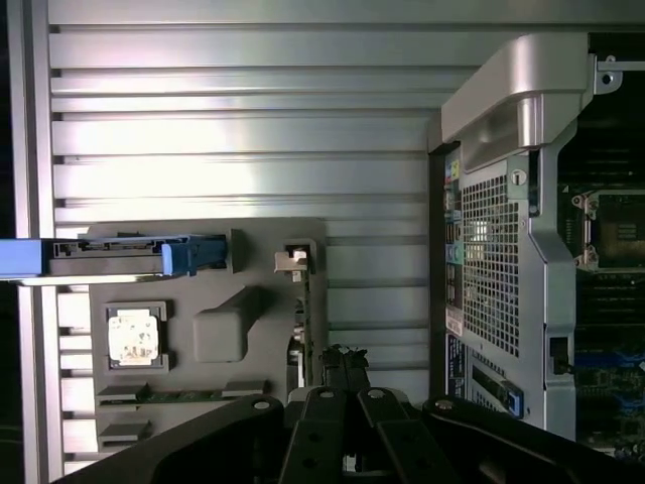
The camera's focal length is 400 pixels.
The camera is separated from the spot at pixel (155, 453) by 8.0 cm.
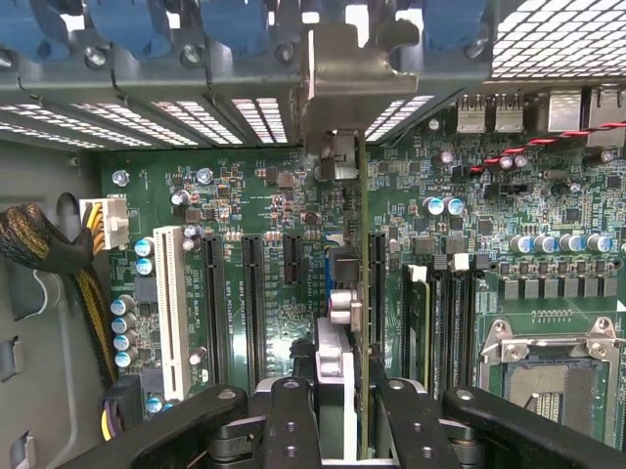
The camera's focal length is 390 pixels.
The camera is separated from the spot at pixel (532, 271) by 20.0 cm.
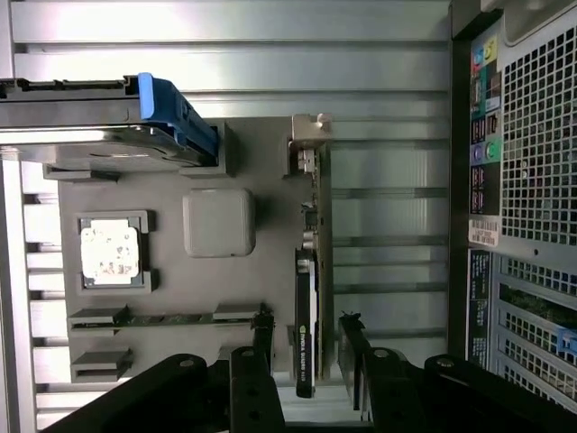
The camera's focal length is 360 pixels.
The camera is separated from the spot at pixel (379, 32) by 28.3 cm.
